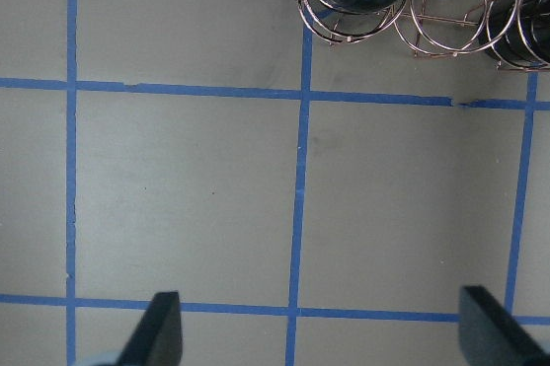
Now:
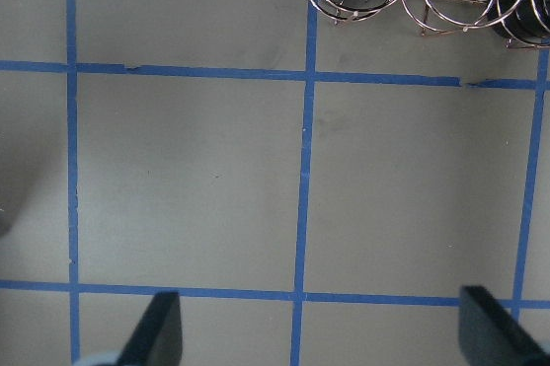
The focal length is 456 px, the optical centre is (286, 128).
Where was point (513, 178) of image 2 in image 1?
[504, 195]
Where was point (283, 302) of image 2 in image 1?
[278, 317]
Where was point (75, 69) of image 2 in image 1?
[75, 87]
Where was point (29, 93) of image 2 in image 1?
[29, 109]
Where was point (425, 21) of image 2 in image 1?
[417, 44]
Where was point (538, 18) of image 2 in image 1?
[525, 44]
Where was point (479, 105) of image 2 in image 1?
[470, 124]
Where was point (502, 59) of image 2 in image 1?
[492, 80]
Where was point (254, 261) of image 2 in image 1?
[249, 277]
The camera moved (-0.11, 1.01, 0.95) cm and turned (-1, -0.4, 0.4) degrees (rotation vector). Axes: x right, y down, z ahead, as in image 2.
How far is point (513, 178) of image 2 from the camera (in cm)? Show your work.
In image 1: (504, 195)
Lens distortion: small
Without the rotation = (504, 195) rotated by (1, 0.4, -0.4) degrees = (508, 186)
Disparity in y = 186 − 178 = 8 px, too small to triangulate
Depth ≈ 48.0 cm
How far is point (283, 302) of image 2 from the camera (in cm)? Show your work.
In image 1: (278, 317)
Lens distortion: small
Without the rotation = (278, 317) rotated by (1, 0.4, -0.4) degrees = (283, 308)
Disparity in y = 308 − 302 = 6 px, too small to triangulate
Depth ≈ 49.9 cm
